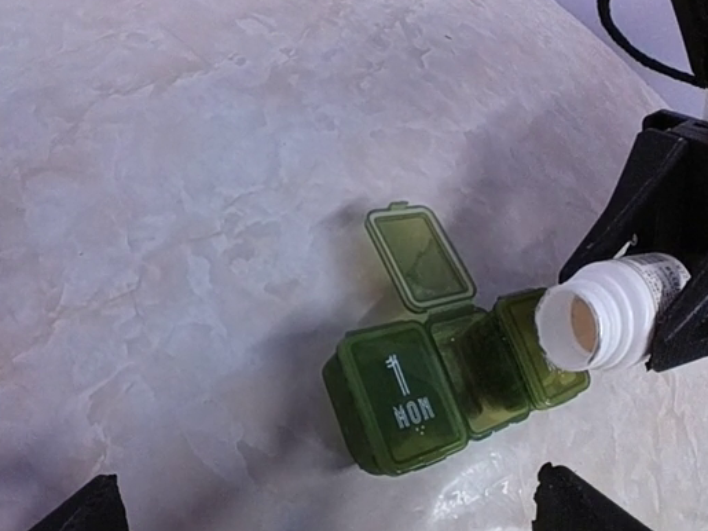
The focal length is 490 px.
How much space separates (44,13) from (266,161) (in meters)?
0.139

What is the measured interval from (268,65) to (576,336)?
0.173 meters

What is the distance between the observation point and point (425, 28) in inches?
11.28

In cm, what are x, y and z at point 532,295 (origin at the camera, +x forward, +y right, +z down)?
(16.1, 6.2, 1.0)

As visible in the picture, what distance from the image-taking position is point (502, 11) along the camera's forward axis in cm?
36.2

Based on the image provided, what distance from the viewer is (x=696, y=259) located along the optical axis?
0.539ft

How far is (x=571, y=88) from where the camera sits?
1.092 feet

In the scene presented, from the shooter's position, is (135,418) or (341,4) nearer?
(135,418)

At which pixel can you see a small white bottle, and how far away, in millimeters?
[605, 322], 116 millimeters

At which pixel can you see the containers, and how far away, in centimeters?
(447, 380), 13.4 centimeters

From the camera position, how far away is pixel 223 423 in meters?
0.128

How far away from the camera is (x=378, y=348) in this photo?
0.130 metres

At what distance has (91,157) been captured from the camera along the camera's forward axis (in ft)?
0.497

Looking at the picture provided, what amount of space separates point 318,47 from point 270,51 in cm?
2.8

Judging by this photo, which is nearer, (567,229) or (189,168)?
(189,168)

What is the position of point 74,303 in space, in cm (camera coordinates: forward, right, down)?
(12.6, -8.2, 1.1)

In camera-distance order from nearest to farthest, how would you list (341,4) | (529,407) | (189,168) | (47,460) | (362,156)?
(47,460) → (529,407) → (189,168) → (362,156) → (341,4)

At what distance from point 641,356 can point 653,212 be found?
60 mm

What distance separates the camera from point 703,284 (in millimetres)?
118
